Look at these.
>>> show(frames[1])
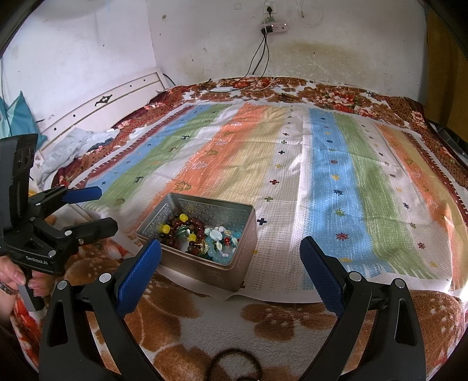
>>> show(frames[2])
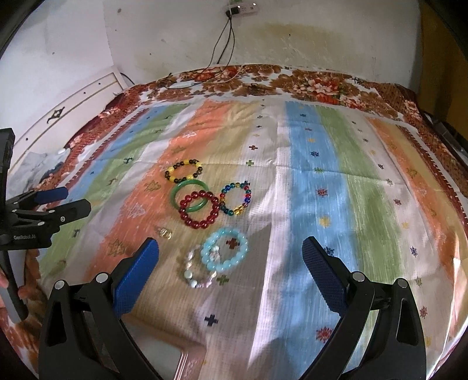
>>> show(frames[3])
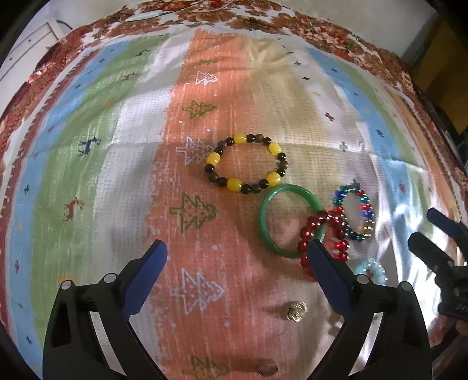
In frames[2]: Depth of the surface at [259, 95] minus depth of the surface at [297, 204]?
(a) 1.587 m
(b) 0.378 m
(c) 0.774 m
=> b
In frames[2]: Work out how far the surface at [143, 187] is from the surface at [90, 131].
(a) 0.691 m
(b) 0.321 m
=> a
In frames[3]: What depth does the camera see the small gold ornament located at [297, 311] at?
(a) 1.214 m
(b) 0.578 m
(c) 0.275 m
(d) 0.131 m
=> d
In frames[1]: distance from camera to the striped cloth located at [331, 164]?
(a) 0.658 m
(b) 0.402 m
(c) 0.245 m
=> b
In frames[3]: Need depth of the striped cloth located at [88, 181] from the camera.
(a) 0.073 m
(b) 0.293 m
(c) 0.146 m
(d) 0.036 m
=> c
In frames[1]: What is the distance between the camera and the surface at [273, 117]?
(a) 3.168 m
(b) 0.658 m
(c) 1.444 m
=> b
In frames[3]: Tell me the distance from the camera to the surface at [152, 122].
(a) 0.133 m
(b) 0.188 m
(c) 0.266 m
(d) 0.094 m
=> b
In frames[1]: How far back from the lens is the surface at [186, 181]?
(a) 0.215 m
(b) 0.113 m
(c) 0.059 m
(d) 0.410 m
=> d
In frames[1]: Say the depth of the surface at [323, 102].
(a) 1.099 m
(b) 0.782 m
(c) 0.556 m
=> b
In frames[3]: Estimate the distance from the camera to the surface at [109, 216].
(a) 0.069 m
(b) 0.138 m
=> b
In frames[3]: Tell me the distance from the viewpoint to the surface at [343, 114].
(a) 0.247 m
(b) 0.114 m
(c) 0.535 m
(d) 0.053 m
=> a
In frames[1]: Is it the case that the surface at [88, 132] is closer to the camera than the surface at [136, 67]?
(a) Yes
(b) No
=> a
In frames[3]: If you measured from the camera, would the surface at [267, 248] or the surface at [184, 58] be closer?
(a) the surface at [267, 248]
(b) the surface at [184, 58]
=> a
